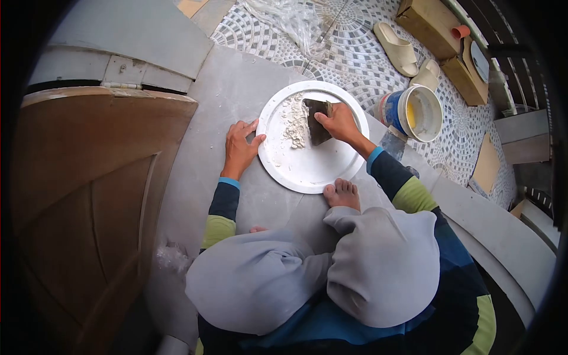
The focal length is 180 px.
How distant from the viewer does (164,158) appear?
40.3 cm

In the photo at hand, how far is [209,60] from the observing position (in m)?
0.365

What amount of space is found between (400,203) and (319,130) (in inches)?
9.75

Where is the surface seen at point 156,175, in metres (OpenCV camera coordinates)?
(-0.355, -0.027, 0.400)

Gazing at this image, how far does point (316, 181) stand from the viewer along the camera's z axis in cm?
50.0

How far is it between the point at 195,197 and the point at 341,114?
1.548 ft

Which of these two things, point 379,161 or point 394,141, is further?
point 394,141

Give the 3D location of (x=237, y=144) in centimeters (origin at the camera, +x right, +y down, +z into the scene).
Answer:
(-10.9, -9.0, 38.1)

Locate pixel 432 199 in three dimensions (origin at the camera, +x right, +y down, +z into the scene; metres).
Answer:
(0.274, 0.025, 0.263)

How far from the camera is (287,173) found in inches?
19.27

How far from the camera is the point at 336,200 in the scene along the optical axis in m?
0.495

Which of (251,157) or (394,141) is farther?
(394,141)

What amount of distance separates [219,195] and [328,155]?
0.965 feet

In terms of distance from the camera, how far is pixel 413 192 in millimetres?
279

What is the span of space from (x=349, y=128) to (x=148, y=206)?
581 mm

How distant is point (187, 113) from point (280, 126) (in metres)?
0.246

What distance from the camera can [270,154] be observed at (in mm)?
466

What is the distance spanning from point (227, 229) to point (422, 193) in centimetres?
39.2

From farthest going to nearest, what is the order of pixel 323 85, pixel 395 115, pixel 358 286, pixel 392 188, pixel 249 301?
1. pixel 395 115
2. pixel 323 85
3. pixel 392 188
4. pixel 249 301
5. pixel 358 286

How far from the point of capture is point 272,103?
41.1 centimetres

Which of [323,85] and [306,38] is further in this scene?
[306,38]

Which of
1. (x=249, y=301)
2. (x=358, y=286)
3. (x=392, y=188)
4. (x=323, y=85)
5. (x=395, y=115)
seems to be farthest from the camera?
(x=395, y=115)

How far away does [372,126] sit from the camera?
454 millimetres
